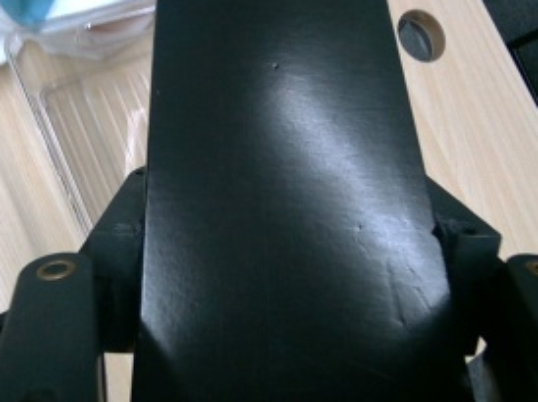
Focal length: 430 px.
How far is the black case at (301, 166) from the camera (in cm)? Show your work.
Real size ≈ 5.0 cm
Edge pixels: (148, 166), (423, 166)
Size in the image = 423 - 148 = 275 px
Distance from the camera = focal length × real size / size in the image = 430 × 5.0 / 275 = 7.8 cm
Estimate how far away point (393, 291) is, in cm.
6.9
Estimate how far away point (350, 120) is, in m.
0.081
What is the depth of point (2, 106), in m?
0.270
